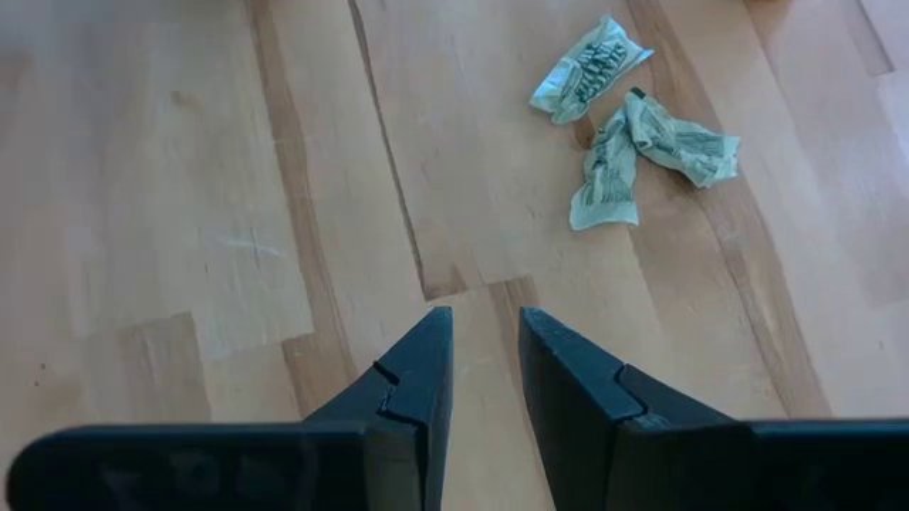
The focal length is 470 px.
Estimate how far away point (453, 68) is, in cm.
19.8
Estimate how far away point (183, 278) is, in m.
0.178
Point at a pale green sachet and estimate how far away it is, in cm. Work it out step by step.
Pixel: (607, 54)
Endpoints: (568, 52), (604, 91)
Size in the image = √((604 - 568)² + (91 - 52)²) = 53 px
Real size ≈ 2.2 cm
Distance from the camera = focal length × real size / size in the image = 470 × 2.2 / 53 = 19.5 cm
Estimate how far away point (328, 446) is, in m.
0.034
